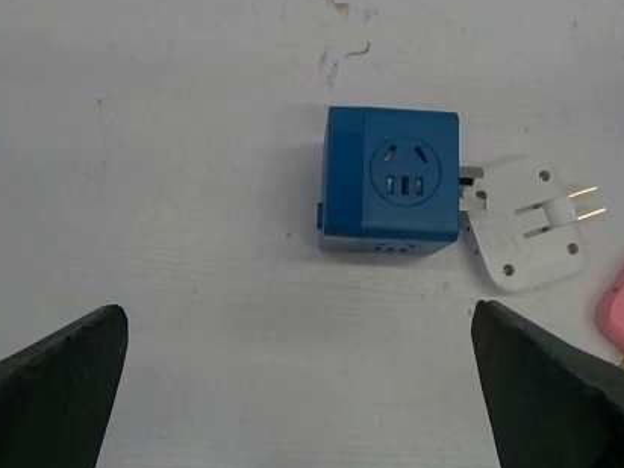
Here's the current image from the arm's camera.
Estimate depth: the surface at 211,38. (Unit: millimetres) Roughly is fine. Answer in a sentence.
From the lens, the surface at 211,38 is about 324 millimeters away.
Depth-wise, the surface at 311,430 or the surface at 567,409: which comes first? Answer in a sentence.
For the surface at 311,430 versus the surface at 567,409, closer to the camera is the surface at 567,409.
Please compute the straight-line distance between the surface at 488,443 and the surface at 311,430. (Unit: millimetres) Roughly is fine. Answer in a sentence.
The segment joining the surface at 488,443 and the surface at 311,430 has a length of 89 millimeters.
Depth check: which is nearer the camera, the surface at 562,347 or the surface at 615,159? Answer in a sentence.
Of the surface at 615,159 and the surface at 562,347, the one nearer the lens is the surface at 562,347.
